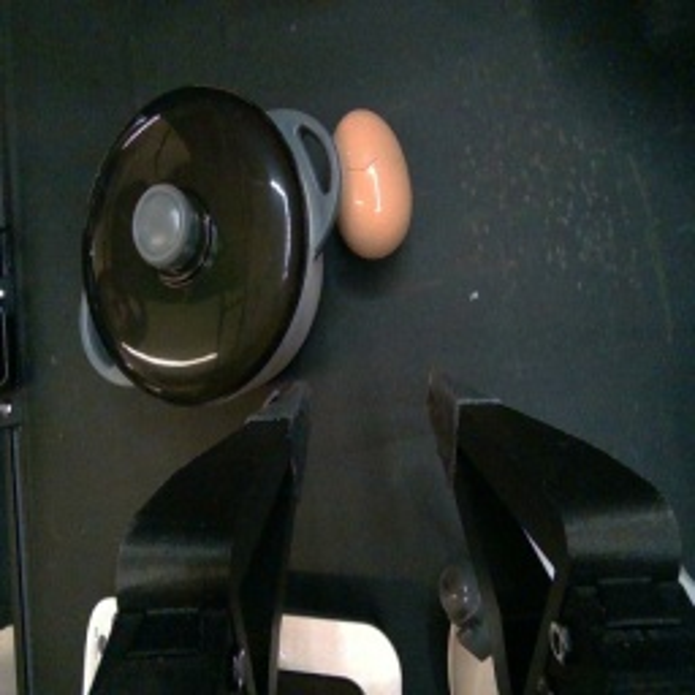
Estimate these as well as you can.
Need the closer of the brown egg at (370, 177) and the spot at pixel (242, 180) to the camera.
the spot at pixel (242, 180)
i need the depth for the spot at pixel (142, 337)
19.8 cm
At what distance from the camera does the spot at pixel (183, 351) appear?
19.5 cm
